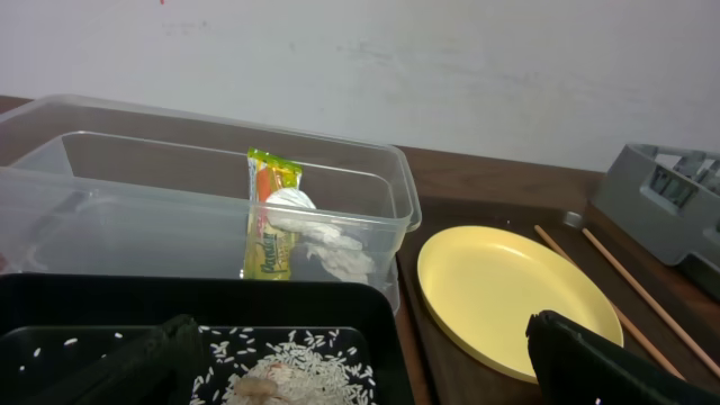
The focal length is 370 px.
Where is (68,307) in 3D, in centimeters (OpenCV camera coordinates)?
(-19.7, 7.0, 24.2)

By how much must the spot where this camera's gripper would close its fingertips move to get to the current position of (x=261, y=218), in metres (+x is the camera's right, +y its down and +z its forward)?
(-0.068, -0.023, 0.153)

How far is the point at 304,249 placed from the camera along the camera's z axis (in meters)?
0.269

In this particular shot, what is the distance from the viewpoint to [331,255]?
27.5 centimetres

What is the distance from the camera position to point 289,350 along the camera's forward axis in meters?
0.262

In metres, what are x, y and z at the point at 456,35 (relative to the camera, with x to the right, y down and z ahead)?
(0.138, -0.247, 0.537)

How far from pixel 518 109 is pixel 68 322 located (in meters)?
0.633

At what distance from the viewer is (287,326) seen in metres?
0.278

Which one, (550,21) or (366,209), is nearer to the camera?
(366,209)

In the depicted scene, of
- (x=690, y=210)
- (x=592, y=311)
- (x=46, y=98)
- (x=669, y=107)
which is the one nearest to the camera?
(x=46, y=98)

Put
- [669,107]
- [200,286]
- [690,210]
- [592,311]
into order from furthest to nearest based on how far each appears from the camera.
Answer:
[669,107]
[690,210]
[592,311]
[200,286]

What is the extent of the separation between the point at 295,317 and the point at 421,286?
0.112m

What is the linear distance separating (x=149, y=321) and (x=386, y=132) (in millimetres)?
446

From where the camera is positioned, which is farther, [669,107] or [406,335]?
[669,107]

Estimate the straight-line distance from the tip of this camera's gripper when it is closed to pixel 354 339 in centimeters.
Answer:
19.9

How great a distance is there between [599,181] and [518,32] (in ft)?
1.016

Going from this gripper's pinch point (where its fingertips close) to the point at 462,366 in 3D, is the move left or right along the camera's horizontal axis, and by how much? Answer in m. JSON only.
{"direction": "right", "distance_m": 0.078}

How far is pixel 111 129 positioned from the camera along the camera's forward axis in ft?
1.102

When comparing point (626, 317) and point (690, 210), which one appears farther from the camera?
point (690, 210)

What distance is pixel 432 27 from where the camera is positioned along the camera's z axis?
52.8 cm

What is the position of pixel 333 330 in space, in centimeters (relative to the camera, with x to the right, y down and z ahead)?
(-2.2, 9.9, 28.3)

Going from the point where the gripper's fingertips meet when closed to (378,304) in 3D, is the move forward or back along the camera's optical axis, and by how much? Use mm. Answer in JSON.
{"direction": "forward", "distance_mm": 177}

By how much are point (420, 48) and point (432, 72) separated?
0.041 meters

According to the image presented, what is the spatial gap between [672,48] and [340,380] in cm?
71.2

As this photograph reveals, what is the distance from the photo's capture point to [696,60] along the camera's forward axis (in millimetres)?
594

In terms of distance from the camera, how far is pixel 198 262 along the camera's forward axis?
11.03 inches

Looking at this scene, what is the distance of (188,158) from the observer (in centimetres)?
35.7
